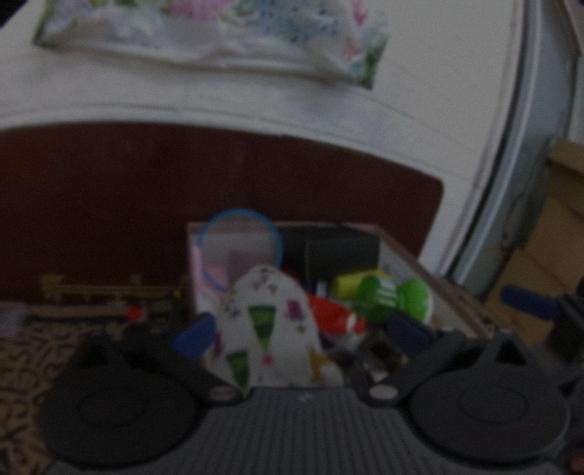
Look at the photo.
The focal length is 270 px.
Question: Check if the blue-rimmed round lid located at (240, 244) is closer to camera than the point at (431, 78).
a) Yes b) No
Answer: a

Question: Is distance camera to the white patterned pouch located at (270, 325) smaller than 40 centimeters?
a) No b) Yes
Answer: b

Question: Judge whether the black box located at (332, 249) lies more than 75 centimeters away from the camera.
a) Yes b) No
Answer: b

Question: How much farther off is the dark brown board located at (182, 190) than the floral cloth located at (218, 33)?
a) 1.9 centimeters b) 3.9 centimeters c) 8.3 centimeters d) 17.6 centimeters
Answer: c

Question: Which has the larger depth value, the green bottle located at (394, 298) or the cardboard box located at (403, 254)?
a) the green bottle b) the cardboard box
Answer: b

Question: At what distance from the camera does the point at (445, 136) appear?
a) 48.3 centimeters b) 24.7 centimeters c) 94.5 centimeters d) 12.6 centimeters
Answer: a

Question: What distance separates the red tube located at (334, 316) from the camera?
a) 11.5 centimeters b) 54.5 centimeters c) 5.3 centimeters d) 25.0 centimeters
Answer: d

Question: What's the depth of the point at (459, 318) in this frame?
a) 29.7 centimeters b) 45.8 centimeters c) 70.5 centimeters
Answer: a

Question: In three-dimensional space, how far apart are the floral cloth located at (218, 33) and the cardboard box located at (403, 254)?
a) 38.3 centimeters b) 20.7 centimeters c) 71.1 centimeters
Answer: a

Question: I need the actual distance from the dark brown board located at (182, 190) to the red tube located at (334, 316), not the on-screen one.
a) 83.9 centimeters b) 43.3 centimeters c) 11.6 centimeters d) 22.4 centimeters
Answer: d

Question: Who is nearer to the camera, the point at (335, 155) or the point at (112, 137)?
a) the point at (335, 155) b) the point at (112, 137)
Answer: b

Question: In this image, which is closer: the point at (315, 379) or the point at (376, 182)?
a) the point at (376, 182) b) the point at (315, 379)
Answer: b

